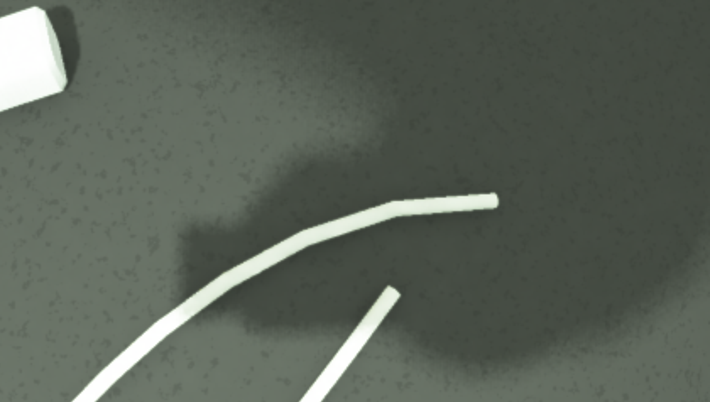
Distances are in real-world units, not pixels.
The distance from the point at [404, 313] to the point at [514, 34] is 13 centimeters.
Relative to the camera, the point at [83, 46] sits at a depth of 26 centimeters.
The range from the camera to the point at [709, 306] is 27 centimeters.
The real-world distance between the point at [262, 342] and the point at [709, 306] is approximately 19 centimeters.
Judging by eye, the point at [163, 127] is 26 centimeters from the camera.
The estimated depth of the point at [514, 34] from the camera is 29 centimeters.
